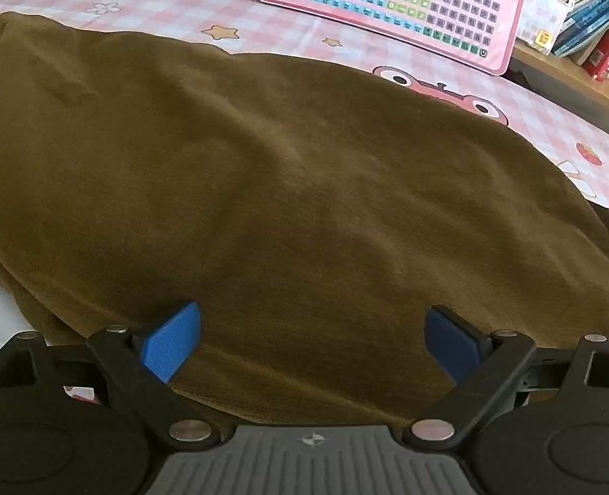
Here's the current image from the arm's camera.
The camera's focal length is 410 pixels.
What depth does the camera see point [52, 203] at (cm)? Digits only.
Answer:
14
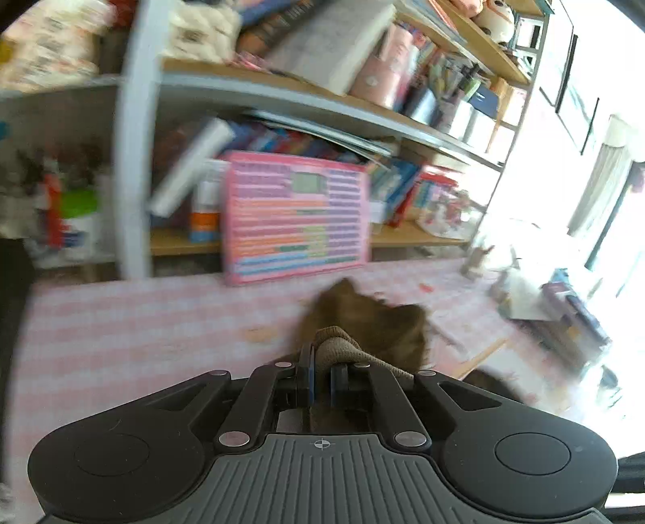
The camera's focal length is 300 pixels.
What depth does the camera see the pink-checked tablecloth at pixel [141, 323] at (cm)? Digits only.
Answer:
32
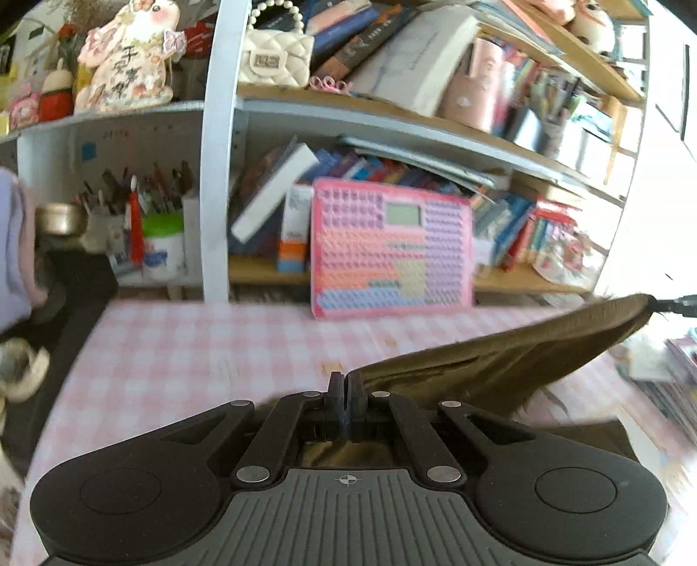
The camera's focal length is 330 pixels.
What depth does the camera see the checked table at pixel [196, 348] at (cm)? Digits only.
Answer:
38
